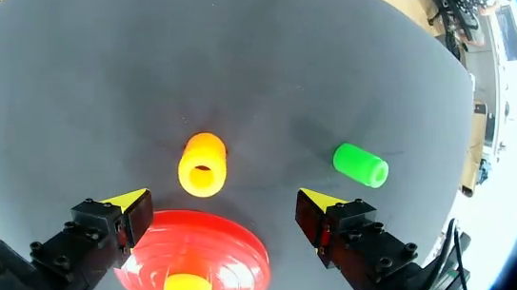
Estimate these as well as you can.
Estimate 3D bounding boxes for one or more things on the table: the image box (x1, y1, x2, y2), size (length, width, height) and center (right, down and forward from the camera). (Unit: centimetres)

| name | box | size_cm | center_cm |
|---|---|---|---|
| yellow plastic cylinder | [178, 133, 227, 198] | [2.9, 2.6, 5.3] | [-3.6, 0.9, 13.1] |
| green plastic cylinder | [333, 144, 388, 188] | [2.5, 2.4, 5.3] | [8.6, 1.8, 16.0] |

